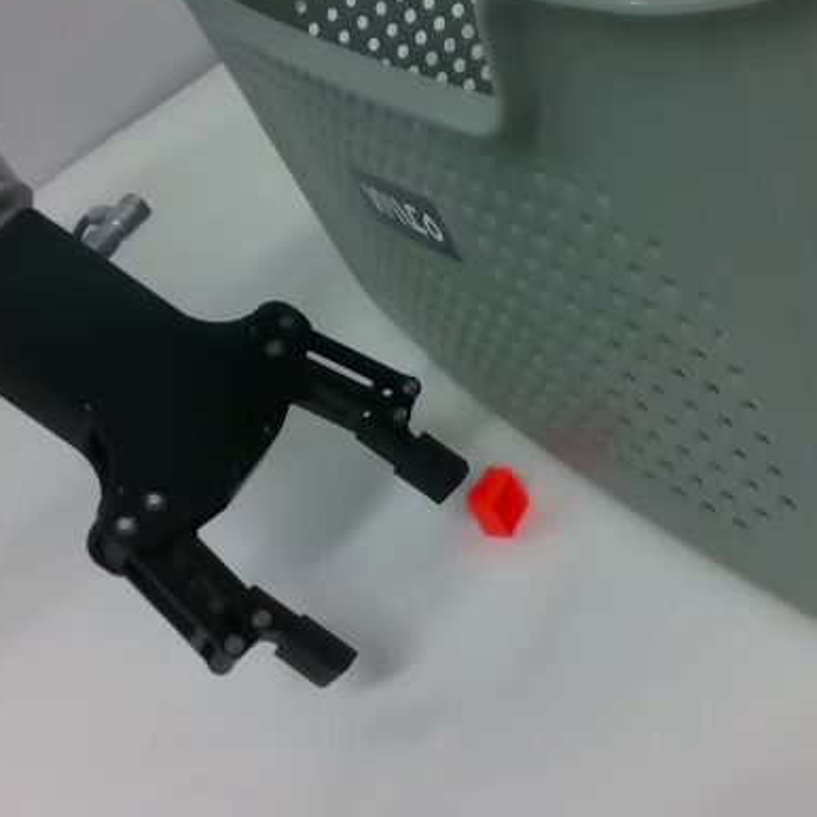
(1) What depth would a depth sensor at the camera report for the small red block (meters)? A rough figure will do. Answer in JSON.
Solution: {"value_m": 0.39}
(2) the small red block, width
Answer in meters. A rough figure will do. Answer in JSON.
Solution: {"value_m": 0.02}
